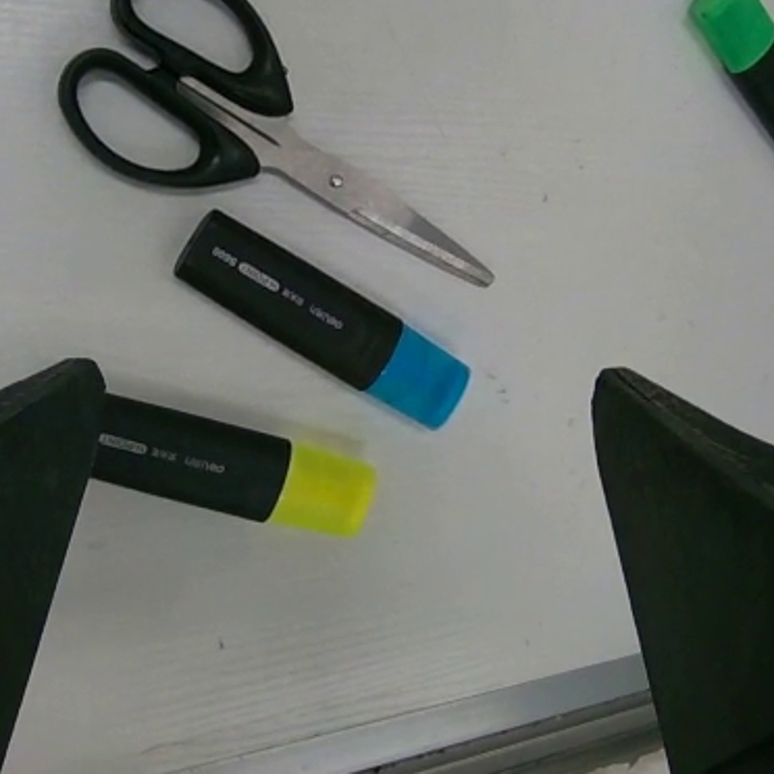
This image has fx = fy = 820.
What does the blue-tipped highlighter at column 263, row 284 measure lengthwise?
10.6 cm
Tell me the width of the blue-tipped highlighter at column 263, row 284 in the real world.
2.6 cm
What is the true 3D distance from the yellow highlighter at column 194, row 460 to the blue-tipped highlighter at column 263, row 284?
5.7 cm
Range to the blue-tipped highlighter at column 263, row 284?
24.8 cm
